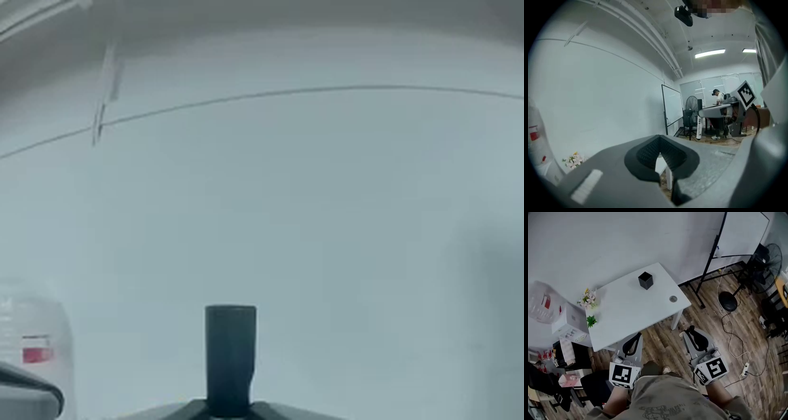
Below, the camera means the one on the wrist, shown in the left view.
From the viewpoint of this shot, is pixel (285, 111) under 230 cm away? yes
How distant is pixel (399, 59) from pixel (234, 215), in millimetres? ~1062 mm
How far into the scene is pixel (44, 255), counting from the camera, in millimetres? Depth: 1079 mm.
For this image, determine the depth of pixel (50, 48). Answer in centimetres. About 165.8 cm.
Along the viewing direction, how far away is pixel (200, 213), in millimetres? Somewhere near 1064 mm.
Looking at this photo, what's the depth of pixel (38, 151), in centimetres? About 130.6 cm.
